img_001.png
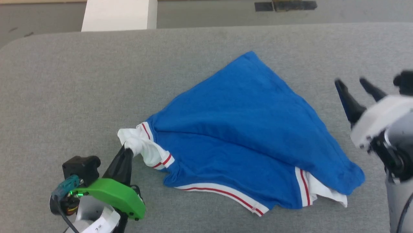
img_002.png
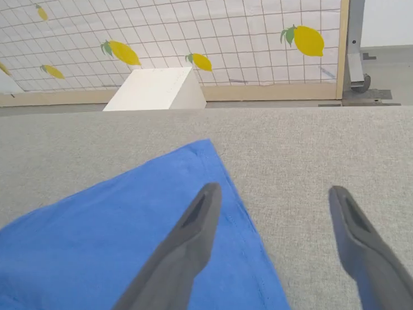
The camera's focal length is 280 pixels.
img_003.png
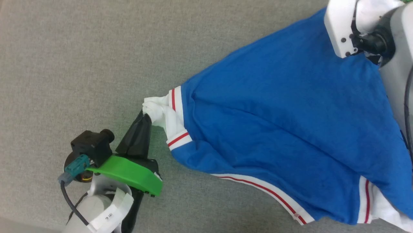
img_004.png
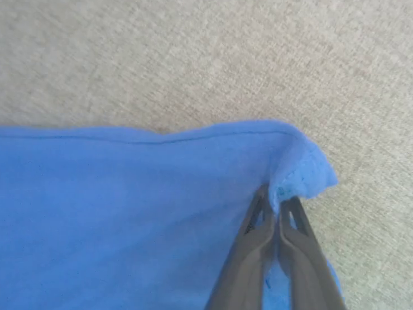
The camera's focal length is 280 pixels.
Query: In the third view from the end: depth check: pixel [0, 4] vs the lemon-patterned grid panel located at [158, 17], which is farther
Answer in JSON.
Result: {"estimate": "pixel [0, 4]"}
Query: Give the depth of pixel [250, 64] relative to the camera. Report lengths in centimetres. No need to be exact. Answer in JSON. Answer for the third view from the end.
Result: {"estimate_cm": 85}
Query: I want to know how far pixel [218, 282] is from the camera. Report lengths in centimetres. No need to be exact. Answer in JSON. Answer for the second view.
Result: {"estimate_cm": 22}
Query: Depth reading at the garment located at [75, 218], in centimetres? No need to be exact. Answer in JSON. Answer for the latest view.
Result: {"estimate_cm": 11}
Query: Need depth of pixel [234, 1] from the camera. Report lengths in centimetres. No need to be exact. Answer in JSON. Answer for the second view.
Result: {"estimate_cm": 73}
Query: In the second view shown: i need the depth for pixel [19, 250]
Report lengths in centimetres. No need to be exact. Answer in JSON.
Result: {"estimate_cm": 31}
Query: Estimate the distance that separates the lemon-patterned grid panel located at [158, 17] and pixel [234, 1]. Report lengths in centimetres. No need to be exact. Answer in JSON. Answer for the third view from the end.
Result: {"estimate_cm": 23}
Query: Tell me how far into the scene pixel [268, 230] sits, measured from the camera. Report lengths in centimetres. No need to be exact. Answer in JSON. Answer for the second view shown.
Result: {"estimate_cm": 24}
